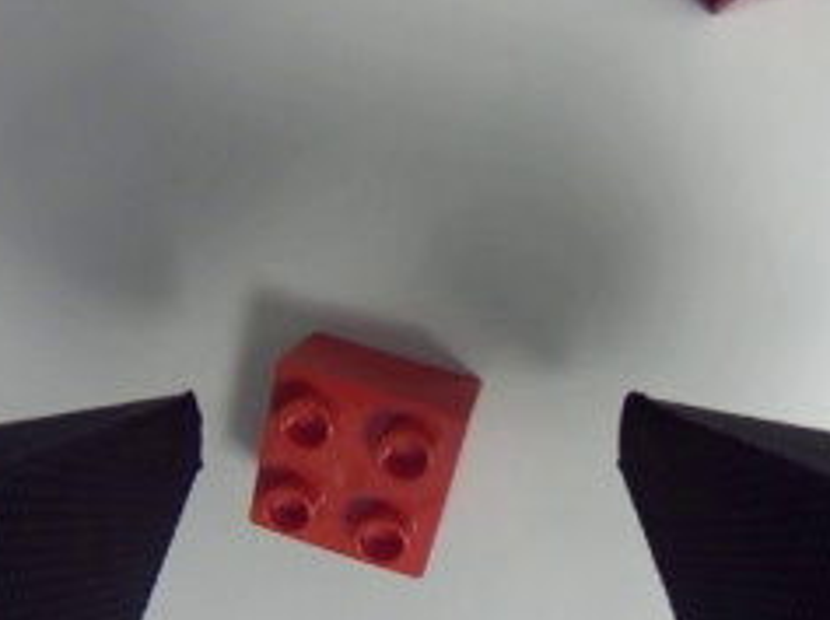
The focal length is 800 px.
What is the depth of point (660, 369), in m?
0.130
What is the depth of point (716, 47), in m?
0.123
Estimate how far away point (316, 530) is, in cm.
12.5
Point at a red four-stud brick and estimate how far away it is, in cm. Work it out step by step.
Pixel: (365, 453)
Endpoints: (259, 423), (454, 479)
Size in pixels = √((454 − 259)² + (479 − 423)²) = 203 px
Physical size ≈ 3.3 cm
Distance from the camera = focal length × physical size ÷ size in pixels = 800 × 3.3 ÷ 203 = 13.0 cm
